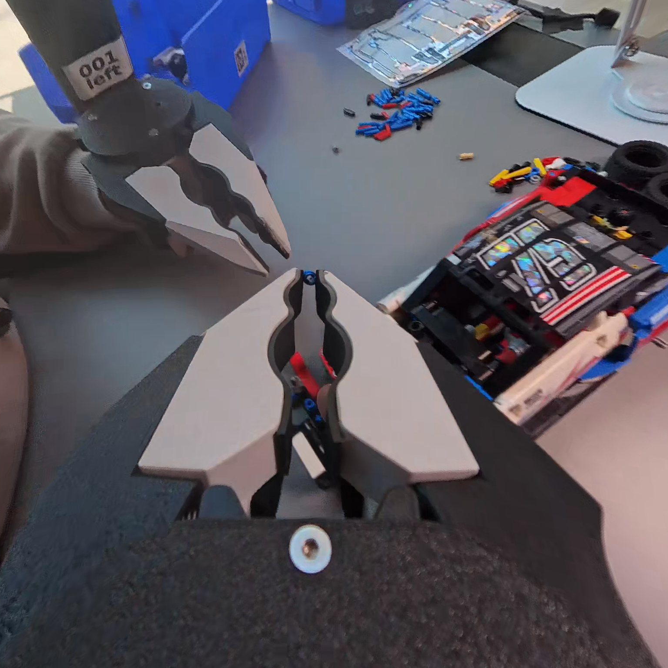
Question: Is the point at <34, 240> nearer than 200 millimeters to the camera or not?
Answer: nope

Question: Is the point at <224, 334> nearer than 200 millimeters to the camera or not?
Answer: yep

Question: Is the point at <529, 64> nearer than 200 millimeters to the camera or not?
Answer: nope

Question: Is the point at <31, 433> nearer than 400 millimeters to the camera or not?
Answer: yep

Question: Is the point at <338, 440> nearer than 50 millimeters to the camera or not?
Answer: nope

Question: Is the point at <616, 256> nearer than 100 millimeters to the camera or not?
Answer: nope

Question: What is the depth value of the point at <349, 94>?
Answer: about 419 millimeters

